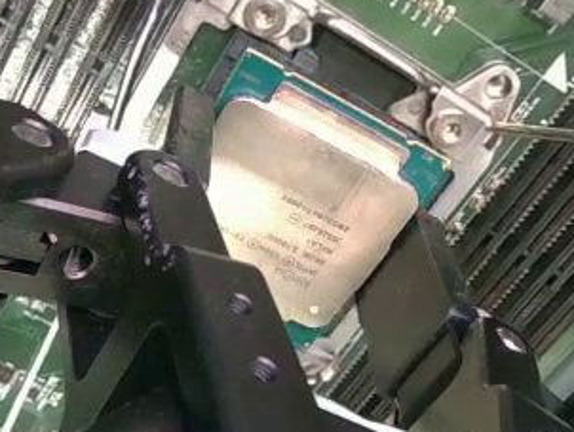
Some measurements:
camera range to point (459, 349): 12.4 centimetres
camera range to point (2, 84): 15.8 centimetres
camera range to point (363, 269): 15.2 centimetres
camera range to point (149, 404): 7.6 centimetres
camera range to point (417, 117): 16.6 centimetres
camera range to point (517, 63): 16.5 centimetres
